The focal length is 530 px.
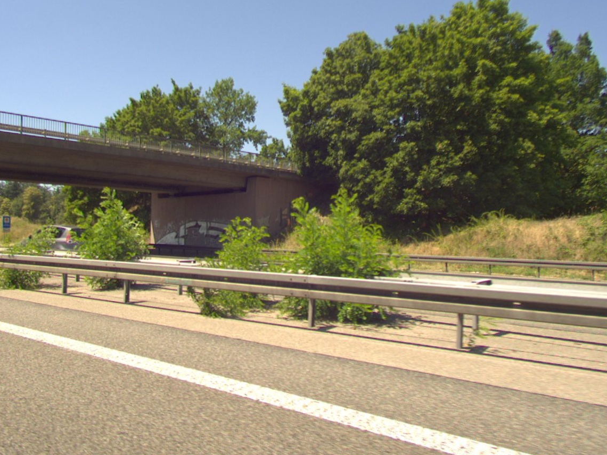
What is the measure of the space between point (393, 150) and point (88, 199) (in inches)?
1391

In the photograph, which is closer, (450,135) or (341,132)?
(450,135)

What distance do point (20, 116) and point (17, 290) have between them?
18417 mm

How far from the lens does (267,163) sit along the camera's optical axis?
40.8 metres

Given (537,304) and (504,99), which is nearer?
(537,304)

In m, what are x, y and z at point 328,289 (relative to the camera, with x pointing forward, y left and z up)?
(6.98, -0.30, -0.77)

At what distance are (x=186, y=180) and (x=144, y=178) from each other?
3.18 m

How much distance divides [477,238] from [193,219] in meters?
23.4

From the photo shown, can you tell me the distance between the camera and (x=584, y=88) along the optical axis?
4445 cm

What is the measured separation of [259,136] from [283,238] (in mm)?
18544

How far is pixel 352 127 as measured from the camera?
3610 centimetres

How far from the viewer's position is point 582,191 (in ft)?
138

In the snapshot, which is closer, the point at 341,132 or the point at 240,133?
the point at 341,132

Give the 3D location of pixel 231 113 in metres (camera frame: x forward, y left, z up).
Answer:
(57.58, 7.94, 12.21)

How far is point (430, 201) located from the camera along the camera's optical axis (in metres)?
31.9

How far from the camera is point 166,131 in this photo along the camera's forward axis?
52.0 m

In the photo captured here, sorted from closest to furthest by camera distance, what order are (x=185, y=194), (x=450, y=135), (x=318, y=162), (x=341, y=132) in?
(x=450, y=135) < (x=341, y=132) < (x=318, y=162) < (x=185, y=194)

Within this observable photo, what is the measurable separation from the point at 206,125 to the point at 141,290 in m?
46.8

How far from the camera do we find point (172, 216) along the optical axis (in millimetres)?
45537

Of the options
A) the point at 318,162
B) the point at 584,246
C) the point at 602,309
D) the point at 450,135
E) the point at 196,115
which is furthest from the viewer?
the point at 196,115

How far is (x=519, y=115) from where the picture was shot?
113 ft

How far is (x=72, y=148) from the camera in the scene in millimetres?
28052

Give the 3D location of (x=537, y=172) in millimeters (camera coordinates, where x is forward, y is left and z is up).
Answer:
(34864, -14352, 3330)
